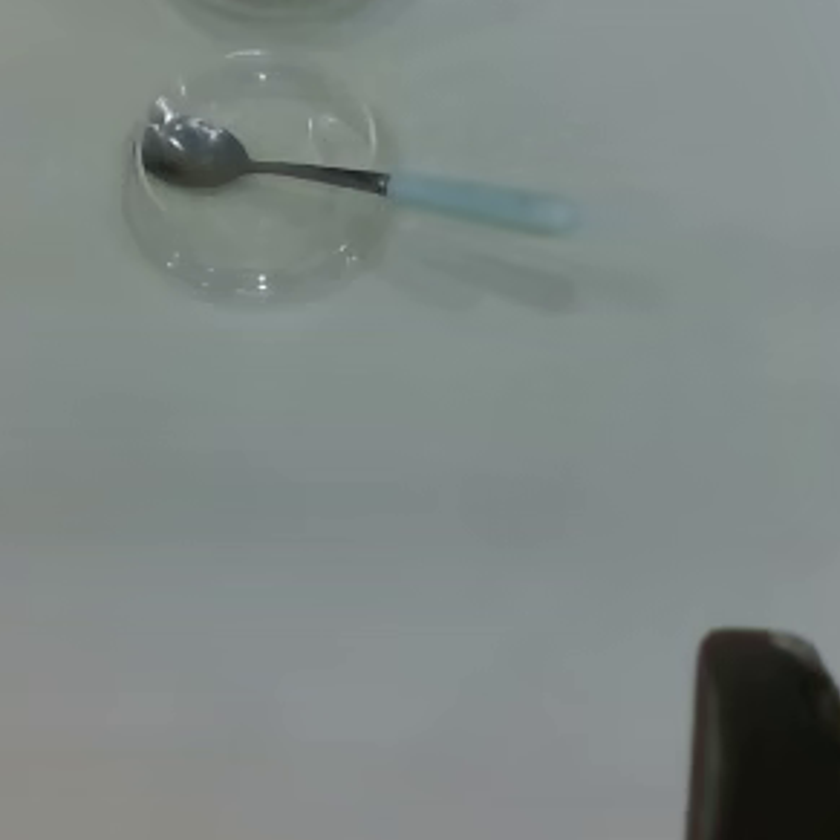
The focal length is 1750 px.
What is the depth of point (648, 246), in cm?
53.8
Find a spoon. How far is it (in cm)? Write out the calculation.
Position in the image: (189, 154)
Opposite edges: (139, 141), (559, 233)
Size in pixels = √((559 − 139)² + (233 − 141)²) = 430 px
Actual size ≈ 13.5 cm
Depth = focal length × actual size ÷ size in pixels = 1750 × 13.5 ÷ 430 = 54.9 cm
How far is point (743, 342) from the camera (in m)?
0.522
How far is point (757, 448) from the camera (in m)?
0.506
